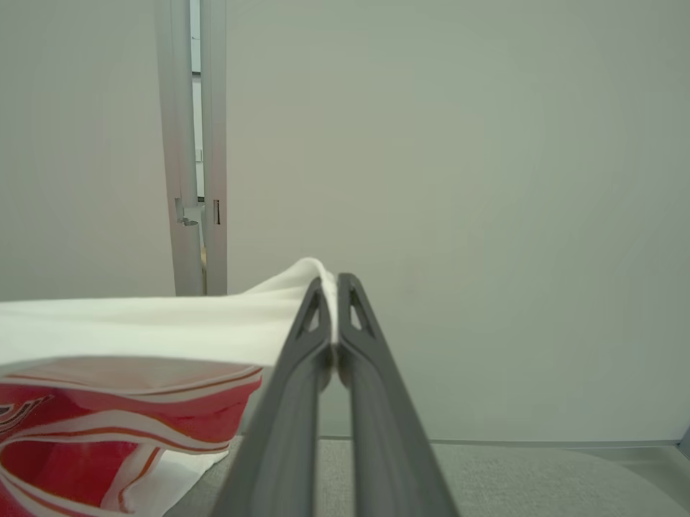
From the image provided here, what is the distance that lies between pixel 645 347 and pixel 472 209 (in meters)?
0.42

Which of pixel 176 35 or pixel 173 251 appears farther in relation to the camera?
pixel 173 251

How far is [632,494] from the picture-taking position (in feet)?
0.97

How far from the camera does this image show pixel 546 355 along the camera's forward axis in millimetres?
618

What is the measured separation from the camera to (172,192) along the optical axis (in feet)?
1.56

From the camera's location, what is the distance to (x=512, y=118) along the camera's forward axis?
495 mm

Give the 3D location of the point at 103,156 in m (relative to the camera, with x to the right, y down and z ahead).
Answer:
(-0.320, -0.136, 0.446)

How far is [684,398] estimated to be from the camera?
683mm

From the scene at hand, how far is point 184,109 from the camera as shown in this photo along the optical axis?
44.5 centimetres

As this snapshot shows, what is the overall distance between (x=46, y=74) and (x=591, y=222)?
77.7 centimetres

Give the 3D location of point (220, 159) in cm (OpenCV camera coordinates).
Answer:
(-16.9, -13.6, 47.3)

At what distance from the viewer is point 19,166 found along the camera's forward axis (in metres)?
0.44

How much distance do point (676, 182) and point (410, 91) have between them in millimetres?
429

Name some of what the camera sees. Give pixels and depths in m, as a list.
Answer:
- grey post (187, 144): 0.460 m
- pale wall (509, 179): 0.520 m

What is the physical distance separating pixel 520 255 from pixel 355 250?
0.25 m

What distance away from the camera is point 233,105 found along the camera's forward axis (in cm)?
45.4

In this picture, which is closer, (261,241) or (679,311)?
(261,241)

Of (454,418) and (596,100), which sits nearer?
(596,100)
